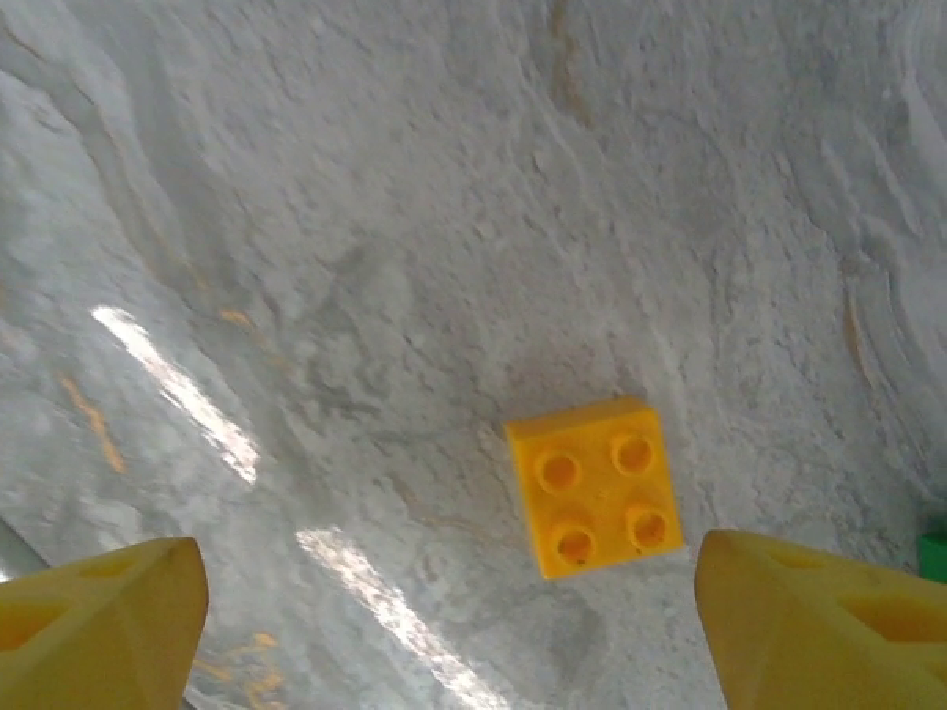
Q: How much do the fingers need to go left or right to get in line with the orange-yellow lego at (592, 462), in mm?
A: right: 30 mm
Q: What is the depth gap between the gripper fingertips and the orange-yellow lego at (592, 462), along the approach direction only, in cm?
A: 3.7 cm
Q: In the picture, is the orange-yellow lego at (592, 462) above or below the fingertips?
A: above
